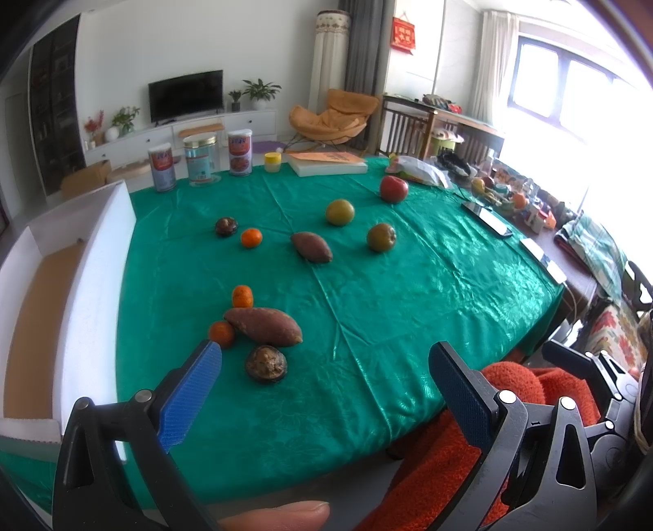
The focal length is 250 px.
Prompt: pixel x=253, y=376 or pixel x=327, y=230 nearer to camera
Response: pixel x=253, y=376

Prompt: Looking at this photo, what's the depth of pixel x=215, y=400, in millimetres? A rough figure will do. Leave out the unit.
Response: 218

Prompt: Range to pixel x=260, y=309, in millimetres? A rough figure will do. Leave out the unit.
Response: 268

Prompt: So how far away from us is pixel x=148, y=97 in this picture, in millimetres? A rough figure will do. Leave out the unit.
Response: 1802

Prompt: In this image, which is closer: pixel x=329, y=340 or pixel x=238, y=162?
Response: pixel x=329, y=340

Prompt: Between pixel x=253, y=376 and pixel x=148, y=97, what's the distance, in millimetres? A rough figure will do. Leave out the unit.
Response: 3187

